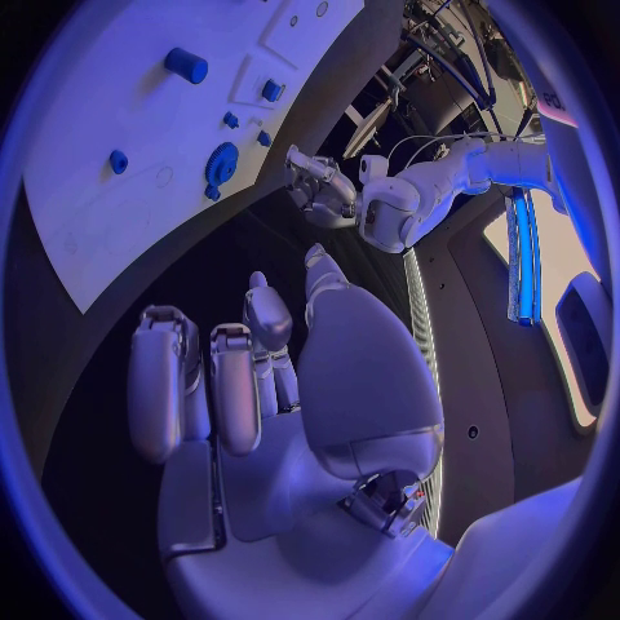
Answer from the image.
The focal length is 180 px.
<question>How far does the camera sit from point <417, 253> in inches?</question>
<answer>94.7</answer>
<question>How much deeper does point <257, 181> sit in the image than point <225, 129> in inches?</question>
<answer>9.2</answer>
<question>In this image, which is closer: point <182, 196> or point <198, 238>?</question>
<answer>point <182, 196></answer>
